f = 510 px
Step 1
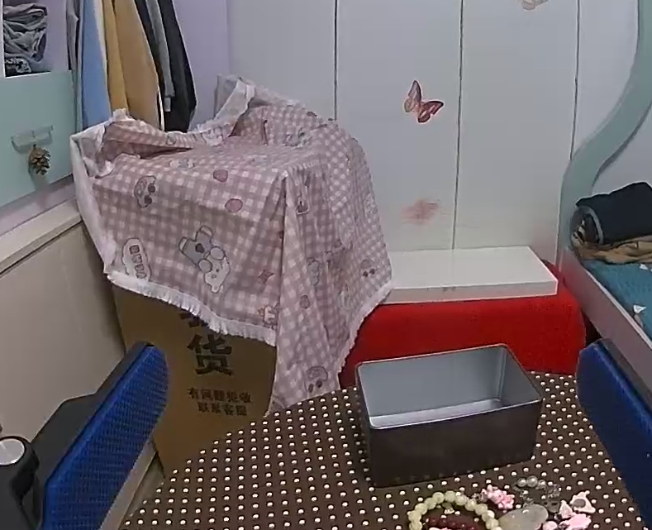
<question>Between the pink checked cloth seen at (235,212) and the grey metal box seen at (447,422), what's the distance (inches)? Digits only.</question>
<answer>25.4</answer>
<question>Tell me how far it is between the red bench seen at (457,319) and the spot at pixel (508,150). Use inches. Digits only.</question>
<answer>23.6</answer>
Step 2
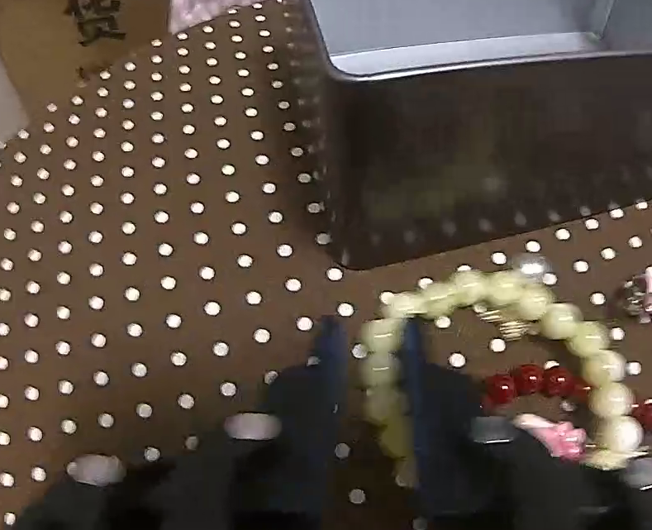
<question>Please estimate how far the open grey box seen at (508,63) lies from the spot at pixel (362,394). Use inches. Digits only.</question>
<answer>3.4</answer>
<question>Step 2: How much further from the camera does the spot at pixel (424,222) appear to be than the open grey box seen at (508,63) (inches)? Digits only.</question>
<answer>1.7</answer>
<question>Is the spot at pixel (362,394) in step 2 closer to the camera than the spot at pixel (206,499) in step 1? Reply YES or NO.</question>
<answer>YES</answer>
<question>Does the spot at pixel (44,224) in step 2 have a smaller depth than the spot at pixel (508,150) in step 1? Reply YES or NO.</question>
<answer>YES</answer>
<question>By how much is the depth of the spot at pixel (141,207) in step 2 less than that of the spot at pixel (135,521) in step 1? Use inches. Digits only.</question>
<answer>7.9</answer>
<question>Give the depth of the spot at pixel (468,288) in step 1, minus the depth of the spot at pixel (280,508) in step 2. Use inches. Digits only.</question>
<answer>54.2</answer>
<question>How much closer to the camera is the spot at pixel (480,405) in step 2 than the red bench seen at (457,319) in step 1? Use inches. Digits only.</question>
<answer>52.7</answer>
